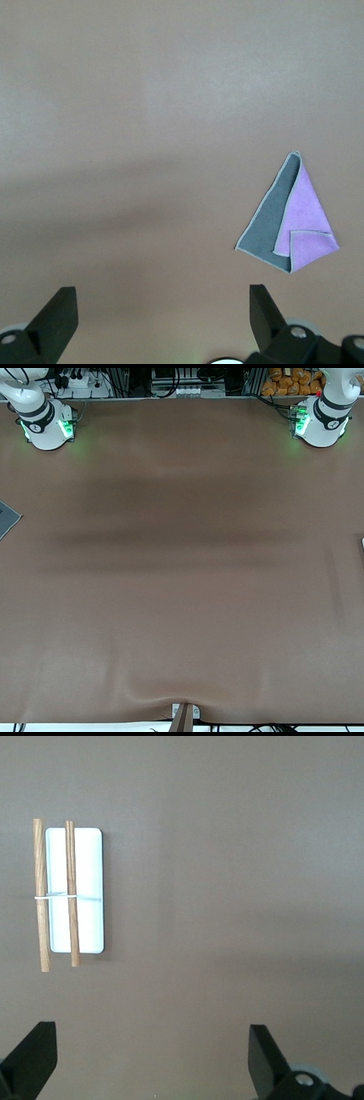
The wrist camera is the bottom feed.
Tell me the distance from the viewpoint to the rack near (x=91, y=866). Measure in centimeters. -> 61.7cm
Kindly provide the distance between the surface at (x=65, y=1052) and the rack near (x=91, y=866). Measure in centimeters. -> 39.4cm
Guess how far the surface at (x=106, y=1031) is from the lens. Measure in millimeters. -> 669mm
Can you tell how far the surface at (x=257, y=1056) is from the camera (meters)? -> 0.139m
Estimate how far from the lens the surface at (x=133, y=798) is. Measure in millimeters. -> 604mm
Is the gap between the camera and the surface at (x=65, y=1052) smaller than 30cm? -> No
